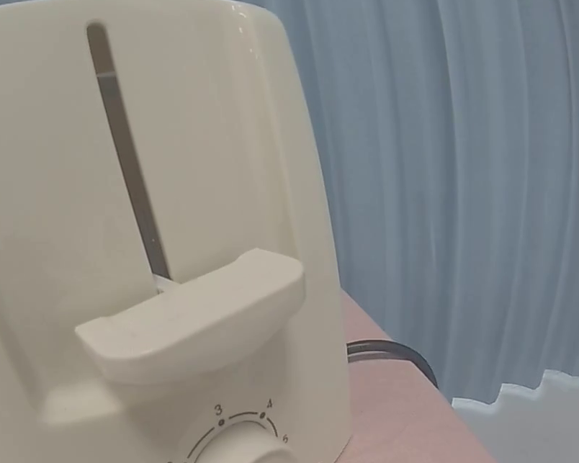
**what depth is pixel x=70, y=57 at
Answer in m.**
Looks like 0.067 meters.

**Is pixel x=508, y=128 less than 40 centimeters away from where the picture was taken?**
No

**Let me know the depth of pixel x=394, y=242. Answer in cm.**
Maybe 94.3 centimeters.

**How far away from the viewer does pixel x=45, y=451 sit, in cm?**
I'd say 5.6 centimeters.

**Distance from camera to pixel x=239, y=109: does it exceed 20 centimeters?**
No

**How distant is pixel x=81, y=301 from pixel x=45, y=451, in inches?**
Just about 1.3 inches.

